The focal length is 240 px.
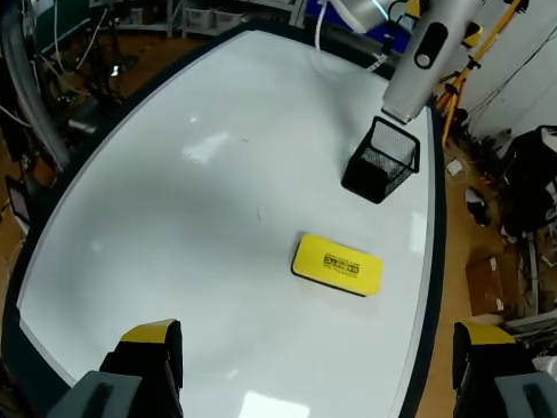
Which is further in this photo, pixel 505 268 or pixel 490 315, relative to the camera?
pixel 490 315

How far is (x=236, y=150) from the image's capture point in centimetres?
35.9

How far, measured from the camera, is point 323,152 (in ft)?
1.260

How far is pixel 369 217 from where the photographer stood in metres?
0.340

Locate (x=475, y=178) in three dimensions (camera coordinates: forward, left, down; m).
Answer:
(1.665, -1.792, -0.313)

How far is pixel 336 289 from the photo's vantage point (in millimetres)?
282

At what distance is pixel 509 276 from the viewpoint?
3.222 ft

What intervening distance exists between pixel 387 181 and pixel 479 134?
2.706 metres

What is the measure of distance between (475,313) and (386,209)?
1429mm

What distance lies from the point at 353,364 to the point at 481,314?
1460 millimetres

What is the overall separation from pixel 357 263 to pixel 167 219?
9.79 inches

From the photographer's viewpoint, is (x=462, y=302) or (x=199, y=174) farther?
(x=462, y=302)

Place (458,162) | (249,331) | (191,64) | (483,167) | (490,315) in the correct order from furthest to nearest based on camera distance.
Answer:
(483,167)
(458,162)
(490,315)
(191,64)
(249,331)

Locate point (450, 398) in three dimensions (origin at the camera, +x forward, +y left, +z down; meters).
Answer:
(0.810, -0.963, 1.132)

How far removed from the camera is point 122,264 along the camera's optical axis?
0.255m

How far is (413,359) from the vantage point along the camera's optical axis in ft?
0.803

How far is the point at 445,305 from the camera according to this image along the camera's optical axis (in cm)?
109.1

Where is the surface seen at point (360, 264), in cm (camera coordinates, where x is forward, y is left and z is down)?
(27.6, -9.8, 6.8)

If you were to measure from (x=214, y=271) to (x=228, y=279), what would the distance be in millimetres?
20

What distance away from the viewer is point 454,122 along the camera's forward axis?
160.4 centimetres

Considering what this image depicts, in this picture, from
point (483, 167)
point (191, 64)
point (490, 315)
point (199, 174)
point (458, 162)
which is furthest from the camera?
point (483, 167)

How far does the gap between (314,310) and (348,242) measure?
10.4cm

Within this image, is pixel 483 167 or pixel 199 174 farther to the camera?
pixel 483 167
